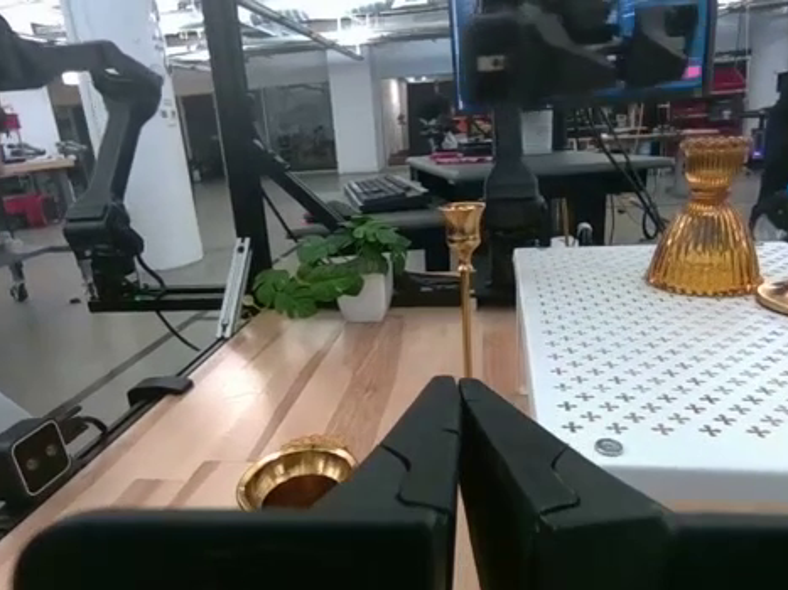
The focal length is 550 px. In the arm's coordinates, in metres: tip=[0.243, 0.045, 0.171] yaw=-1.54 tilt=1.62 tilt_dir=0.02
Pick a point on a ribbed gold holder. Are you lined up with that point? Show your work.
Ribbed gold holder: pixel (702, 263)
Where the gripper would land, going straight down: below the image
Gap right in the image ≈ 0.169 m
Gap up in the image ≈ 0.225 m
Image right, in the arm's axes = (cos(yaw), sin(yaw)) = (cos(-1.54), sin(-1.54)) = (0.031, -1.000)
Image up, in the arm's axes = (-sin(yaw), cos(yaw)) = (1.000, 0.031)
Move = gap right × image right + gap up × image up = 0.169 × (0.031, -1.000) + 0.225 × (1.000, 0.031) = (0.230, -0.162) m
New position = tip + move = (0.243, 0.045) + (0.230, -0.162) = (0.473, -0.117) m
Length of the move = √(0.230² + (-0.162)²) = 0.281 m
Lined up (within 0.02 m)? 0.281 ≥ 0.02, so no
